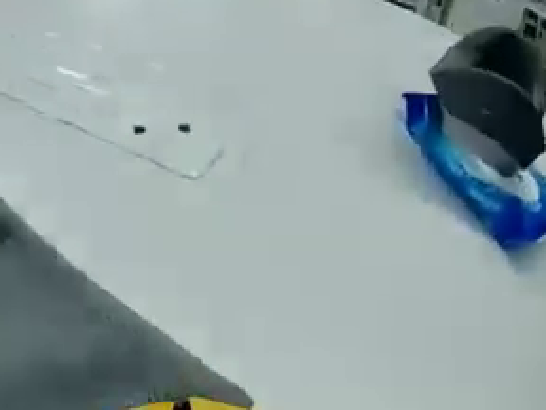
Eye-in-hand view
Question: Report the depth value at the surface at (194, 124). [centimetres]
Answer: 29.3 centimetres

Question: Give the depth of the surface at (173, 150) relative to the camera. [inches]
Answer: 10.6 inches

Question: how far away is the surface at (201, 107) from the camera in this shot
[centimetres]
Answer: 31.0 centimetres

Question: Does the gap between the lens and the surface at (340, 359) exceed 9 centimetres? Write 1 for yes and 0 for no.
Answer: 1

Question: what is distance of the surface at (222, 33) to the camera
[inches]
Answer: 16.5 inches

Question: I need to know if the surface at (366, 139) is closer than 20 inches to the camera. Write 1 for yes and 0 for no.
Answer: 1

